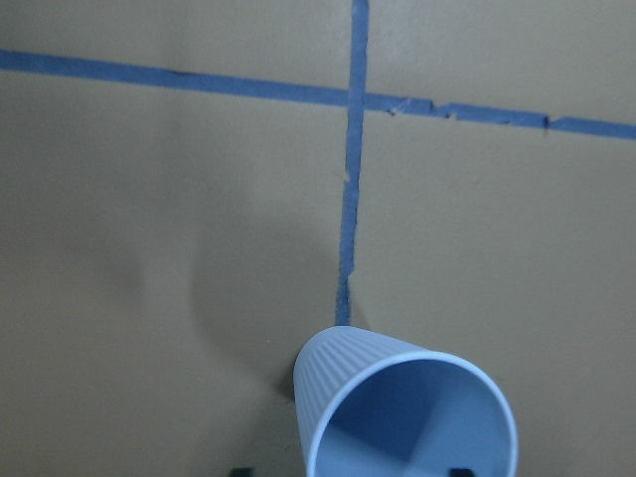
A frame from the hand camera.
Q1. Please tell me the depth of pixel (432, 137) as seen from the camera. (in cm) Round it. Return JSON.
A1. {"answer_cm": 30}

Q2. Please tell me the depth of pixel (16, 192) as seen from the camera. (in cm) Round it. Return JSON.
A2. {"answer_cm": 25}

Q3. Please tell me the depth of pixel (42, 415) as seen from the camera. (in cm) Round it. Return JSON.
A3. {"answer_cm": 25}

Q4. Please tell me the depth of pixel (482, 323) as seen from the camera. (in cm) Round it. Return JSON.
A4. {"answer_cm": 31}

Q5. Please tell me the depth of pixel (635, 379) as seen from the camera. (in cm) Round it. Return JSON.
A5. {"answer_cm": 34}

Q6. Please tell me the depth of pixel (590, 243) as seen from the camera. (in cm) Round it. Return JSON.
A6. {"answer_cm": 33}

